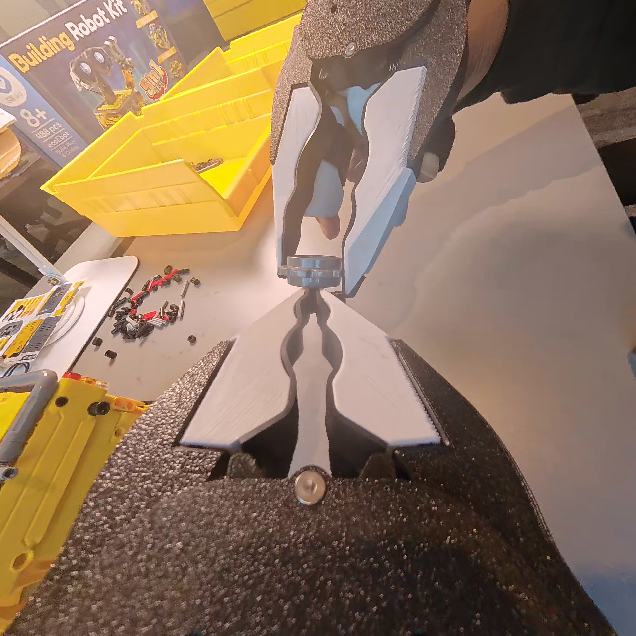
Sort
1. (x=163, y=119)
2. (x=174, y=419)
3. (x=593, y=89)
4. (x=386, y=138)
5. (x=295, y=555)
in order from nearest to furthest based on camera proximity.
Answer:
(x=295, y=555) → (x=174, y=419) → (x=386, y=138) → (x=593, y=89) → (x=163, y=119)

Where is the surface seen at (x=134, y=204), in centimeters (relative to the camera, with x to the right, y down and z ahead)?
(-24.3, -15.0, 35.4)

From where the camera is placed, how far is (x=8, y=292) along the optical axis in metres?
2.08

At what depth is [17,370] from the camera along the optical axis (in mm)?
323

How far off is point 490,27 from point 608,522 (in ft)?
0.82

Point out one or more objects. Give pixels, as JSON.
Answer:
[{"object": "dark pin", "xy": [311, 298]}]

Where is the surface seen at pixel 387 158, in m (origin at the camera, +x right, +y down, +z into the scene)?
(0.032, -0.072, 0.121)

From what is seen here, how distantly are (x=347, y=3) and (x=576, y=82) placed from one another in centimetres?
17.5

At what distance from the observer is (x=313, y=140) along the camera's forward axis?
14.4 cm

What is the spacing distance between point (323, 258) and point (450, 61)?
0.09 m

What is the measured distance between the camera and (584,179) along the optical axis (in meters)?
0.23

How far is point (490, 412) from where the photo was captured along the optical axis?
0.536 feet

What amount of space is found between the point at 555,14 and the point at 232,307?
0.30 meters

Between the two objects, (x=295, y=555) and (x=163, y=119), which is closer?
(x=295, y=555)

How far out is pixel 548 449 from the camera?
0.15 metres

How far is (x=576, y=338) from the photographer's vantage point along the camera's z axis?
0.17 metres

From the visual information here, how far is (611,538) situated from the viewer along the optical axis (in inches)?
4.85

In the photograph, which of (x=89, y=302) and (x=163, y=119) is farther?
(x=163, y=119)
